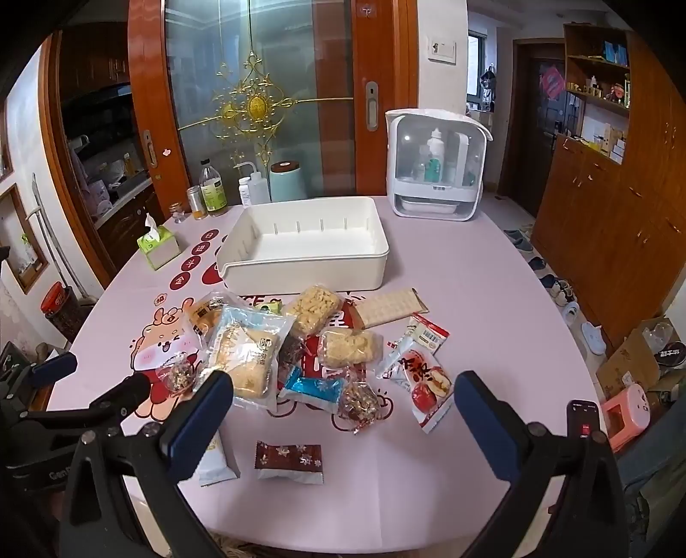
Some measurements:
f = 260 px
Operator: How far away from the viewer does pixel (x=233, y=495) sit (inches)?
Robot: About 9.2 inches
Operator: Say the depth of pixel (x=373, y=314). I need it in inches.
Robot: About 16.9 inches
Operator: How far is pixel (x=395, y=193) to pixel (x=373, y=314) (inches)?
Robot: About 14.8 inches
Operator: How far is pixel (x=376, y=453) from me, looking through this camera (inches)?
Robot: About 11.0 inches
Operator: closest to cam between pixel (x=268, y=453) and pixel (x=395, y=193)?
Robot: Pixel (x=268, y=453)
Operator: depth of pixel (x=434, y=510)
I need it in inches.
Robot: About 8.5 inches
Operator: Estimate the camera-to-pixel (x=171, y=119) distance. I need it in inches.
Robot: About 23.1 inches
